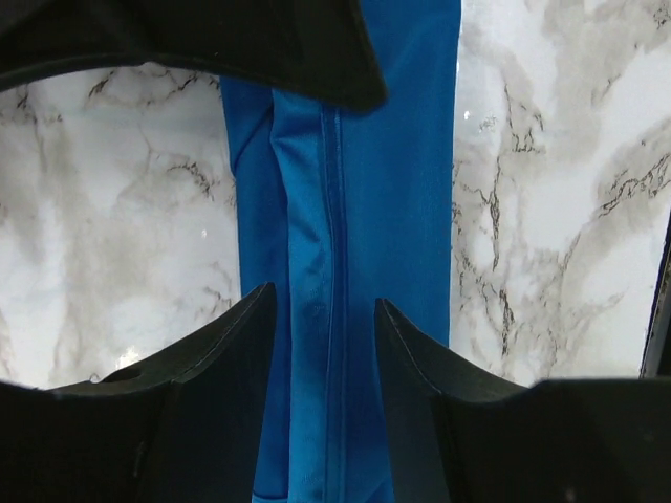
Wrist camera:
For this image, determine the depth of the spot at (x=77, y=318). 17.5 cm
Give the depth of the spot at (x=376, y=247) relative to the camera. 16.4 cm
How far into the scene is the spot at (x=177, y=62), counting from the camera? 11.1 cm
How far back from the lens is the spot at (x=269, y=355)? 15.3 cm
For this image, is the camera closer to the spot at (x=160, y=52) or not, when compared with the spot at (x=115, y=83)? Yes
